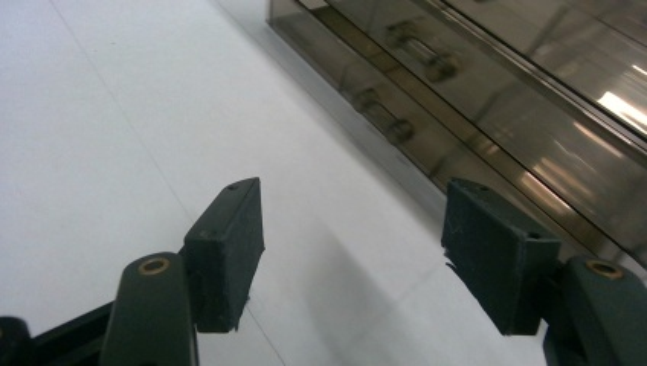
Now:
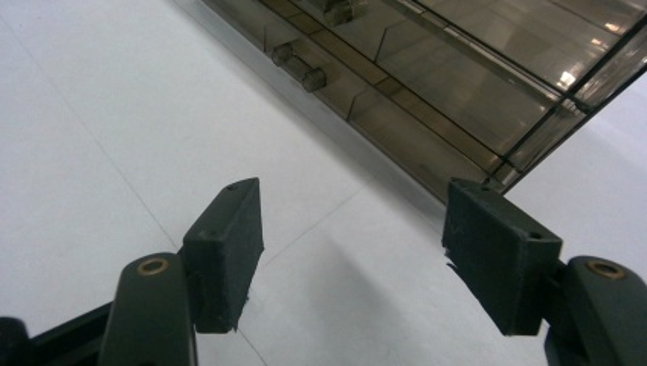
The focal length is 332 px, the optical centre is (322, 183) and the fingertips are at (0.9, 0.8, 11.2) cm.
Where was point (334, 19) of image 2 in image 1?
[436, 75]
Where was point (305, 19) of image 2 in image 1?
[396, 67]
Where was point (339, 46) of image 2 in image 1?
[432, 99]
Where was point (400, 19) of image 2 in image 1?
[509, 79]
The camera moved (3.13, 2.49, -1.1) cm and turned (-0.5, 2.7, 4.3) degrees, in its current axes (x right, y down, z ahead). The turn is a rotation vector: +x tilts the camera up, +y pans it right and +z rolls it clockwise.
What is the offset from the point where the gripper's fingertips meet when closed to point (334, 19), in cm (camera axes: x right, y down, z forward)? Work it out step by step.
Match in image 1: (436, 75)
Lens distortion: small
Without the rotation = (436, 75) rotated by (0.5, -2.7, -4.3) degrees = (411, 66)
Parallax in x = 411 - 334 = 77 px
Pixels from centre = 411 - 322 = 89 px
Depth = (focal length * move right - pixels from centre * move ahead) / parallax = (332 * 3.13 - 89 * (-1.1)) / 77 = (1039.16 - (-97.9)) / 77 = 1137.06 / 77 = 14.8 cm
Right of the camera = (x - centre x) * depth / focal length = (334 - 322) * 14.8 / 332 = 0.5 cm
Down from the camera = (y - centre y) * depth / focal length = (19 - 183) * 14.8 / 332 = -7.3 cm
From the fingertips = (right, down, depth) - fingertips = (0.5, -7.3, 14.8) - (0.9, 0.8, 11.2) = (-0.4, -8.1, 3.6) cm
Would closing now pinch that exact spot? no
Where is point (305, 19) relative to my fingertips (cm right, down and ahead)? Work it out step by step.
Match in image 1: (396, 67)
Lens distortion: small
Without the rotation = (396, 67) rotated by (0.5, -2.7, -4.3) degrees = (371, 60)
Parallax in x = 371 - 305 = 66 px
Pixels from centre = 371 - 322 = 49 px
Depth = (focal length * move right - pixels from centre * move ahead) / parallax = (332 * 3.13 - 49 * (-1.1)) / 66 = (1039.16 - (-53.9)) / 66 = 1093.06 / 66 = 16.6 cm
Right of the camera = (x - centre x) * depth / focal length = (305 - 322) * 16.6 / 332 = -0.9 cm
Down from the camera = (y - centre y) * depth / focal length = (19 - 183) * 16.6 / 332 = -8.2 cm
From the fingertips = (right, down, depth) - fingertips = (-0.9, -8.2, 16.6) - (0.9, 0.8, 11.2) = (-1.8, -9.0, 5.4) cm
Would closing now pinch that exact spot? no
